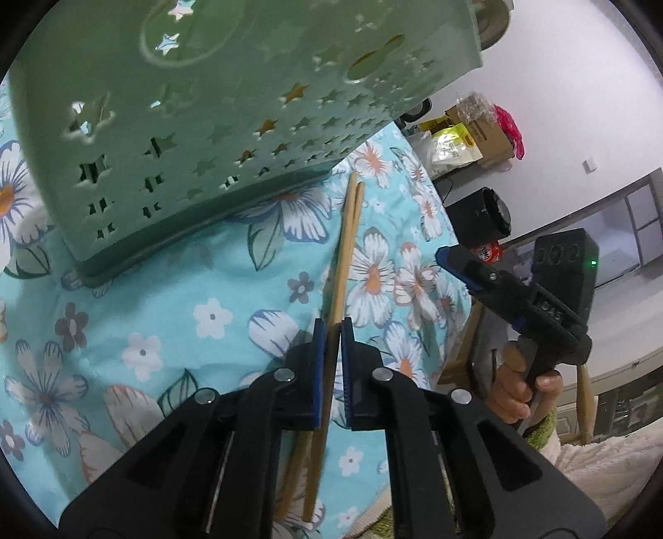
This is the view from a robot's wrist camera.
Where along the depth axis is pixel (x=529, y=135), counting from the camera (centimetres)? Use a full sentence.
Answer: In this image, the depth of pixel (x=529, y=135) is roughly 127.9 cm.
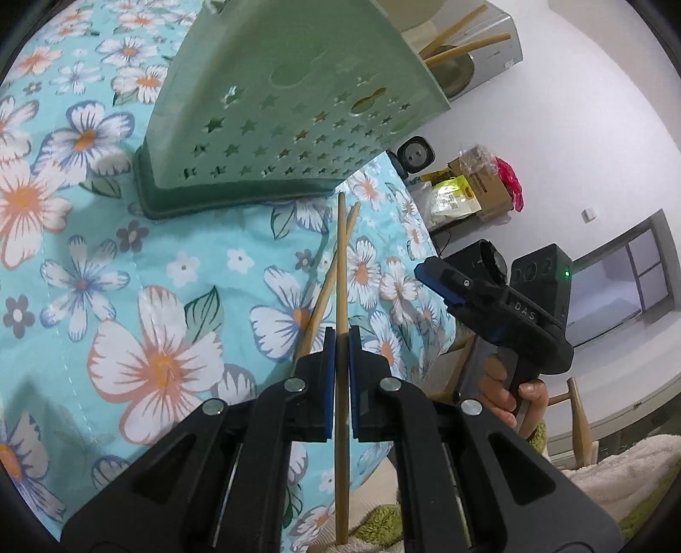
Where along the depth axis is pixel (x=230, y=270), counting from the camera (centimetres)? Use a full sentence.
Answer: In this image, the depth of pixel (x=230, y=270) is roughly 13.5 cm.
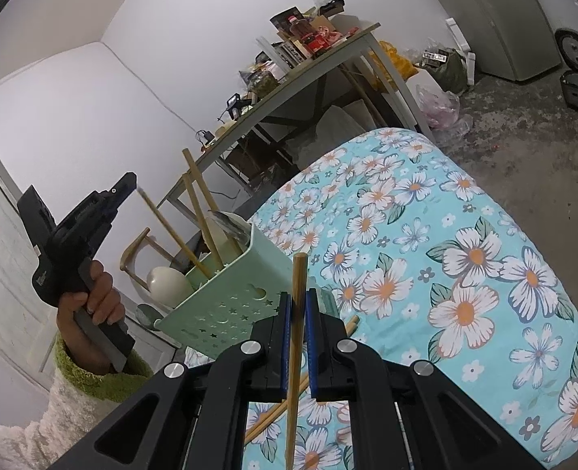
Where along the depth axis is pixel (x=131, y=217), counting from the camera (centimetres)? Use a full sentence.
Answer: In this image, the depth of pixel (x=131, y=217) is roughly 145.7 cm.
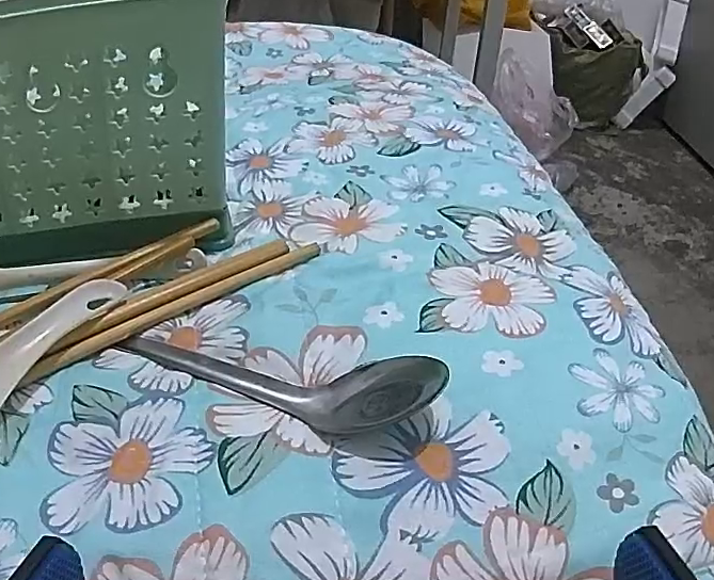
Where along the depth axis is pixel (x=331, y=92), counting from the camera (centimetres)? Use a full sentence.
Answer: In this image, the depth of pixel (x=331, y=92) is roughly 54.6 cm.
